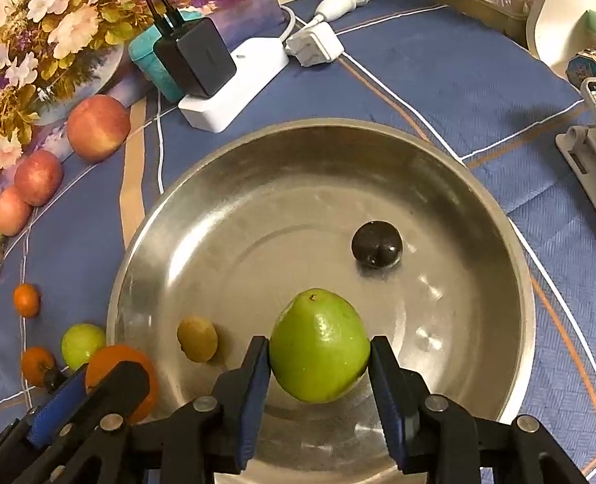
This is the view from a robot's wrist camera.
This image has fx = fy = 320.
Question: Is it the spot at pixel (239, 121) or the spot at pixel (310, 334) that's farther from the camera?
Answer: The spot at pixel (239, 121)

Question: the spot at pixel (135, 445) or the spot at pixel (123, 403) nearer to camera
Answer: The spot at pixel (135, 445)

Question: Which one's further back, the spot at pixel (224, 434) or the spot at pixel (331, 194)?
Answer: The spot at pixel (331, 194)

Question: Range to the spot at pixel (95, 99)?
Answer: Approximately 27.1 cm

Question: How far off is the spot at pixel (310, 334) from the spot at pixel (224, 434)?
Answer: Approximately 4.2 cm

